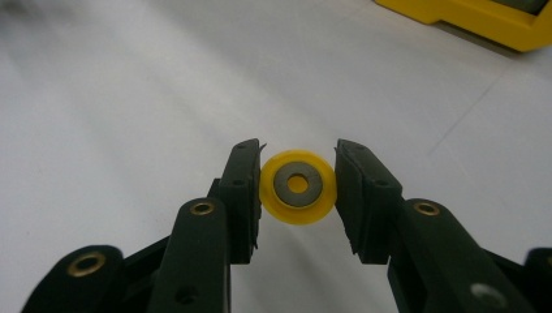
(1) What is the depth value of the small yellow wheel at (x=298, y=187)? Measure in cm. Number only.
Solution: 9.1
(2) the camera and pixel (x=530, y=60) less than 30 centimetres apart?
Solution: yes
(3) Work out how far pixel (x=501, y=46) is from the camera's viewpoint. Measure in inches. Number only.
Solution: 8.1
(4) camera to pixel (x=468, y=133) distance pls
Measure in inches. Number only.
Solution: 6.5
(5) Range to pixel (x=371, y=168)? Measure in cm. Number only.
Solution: 8.0
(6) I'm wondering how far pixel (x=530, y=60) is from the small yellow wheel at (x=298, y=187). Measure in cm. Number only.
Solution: 21.5
